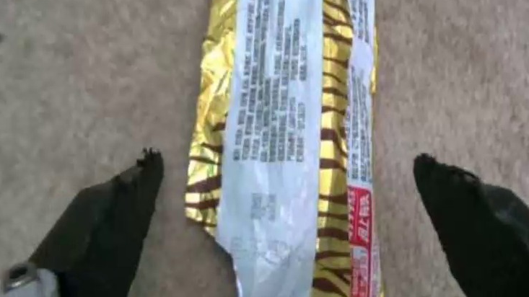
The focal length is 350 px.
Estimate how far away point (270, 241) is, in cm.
11.8
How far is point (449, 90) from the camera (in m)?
0.156
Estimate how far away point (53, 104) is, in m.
0.121
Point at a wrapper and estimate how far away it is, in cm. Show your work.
Pixel: (289, 77)
Edge pixels: (190, 152), (370, 147)
Apparent size = √((370 - 190)² + (152 - 147)²) = 180 px
True size ≈ 6.8 cm
Depth = focal length · true size / apparent size = 350 · 6.8 / 180 = 13.2 cm
